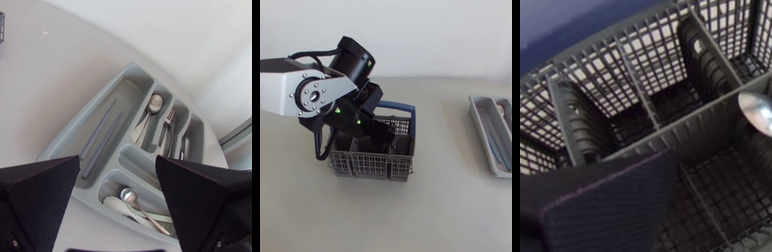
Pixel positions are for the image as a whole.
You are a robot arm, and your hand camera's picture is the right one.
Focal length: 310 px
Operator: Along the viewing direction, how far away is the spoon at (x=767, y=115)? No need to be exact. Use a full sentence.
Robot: In this image, the depth of the spoon at (x=767, y=115) is roughly 0.15 m.
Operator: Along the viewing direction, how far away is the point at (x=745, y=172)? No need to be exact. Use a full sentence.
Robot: In this image, the depth of the point at (x=745, y=172) is roughly 0.24 m.
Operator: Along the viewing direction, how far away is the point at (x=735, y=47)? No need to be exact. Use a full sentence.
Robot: In this image, the depth of the point at (x=735, y=47) is roughly 0.25 m.
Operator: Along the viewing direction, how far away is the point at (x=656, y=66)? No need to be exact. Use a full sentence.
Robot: In this image, the depth of the point at (x=656, y=66) is roughly 0.24 m.
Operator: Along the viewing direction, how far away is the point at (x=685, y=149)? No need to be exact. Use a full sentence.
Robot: In this image, the depth of the point at (x=685, y=149) is roughly 0.20 m.
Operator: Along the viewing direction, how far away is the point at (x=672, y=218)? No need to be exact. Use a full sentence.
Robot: In this image, the depth of the point at (x=672, y=218) is roughly 0.24 m.
